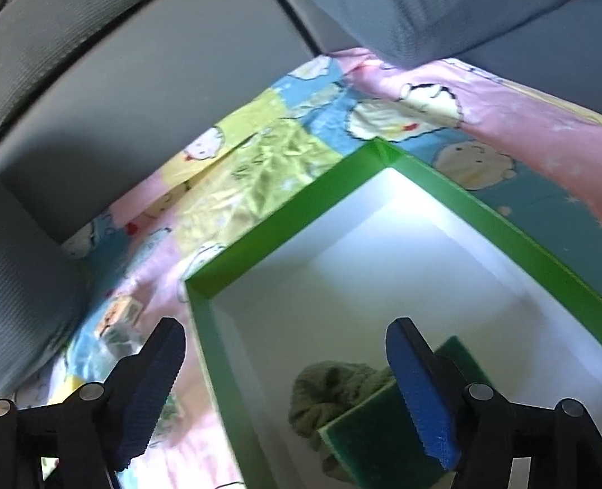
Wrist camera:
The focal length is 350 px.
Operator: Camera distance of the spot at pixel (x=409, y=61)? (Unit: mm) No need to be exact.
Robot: 441
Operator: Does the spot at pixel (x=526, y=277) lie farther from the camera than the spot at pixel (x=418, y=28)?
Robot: No.
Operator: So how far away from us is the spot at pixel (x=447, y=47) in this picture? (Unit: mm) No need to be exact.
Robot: 421
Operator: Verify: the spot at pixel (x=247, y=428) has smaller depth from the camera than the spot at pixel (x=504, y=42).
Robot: Yes.
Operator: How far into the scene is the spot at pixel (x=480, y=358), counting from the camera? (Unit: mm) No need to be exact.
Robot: 198
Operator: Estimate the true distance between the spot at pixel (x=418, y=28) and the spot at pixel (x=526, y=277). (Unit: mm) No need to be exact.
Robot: 377
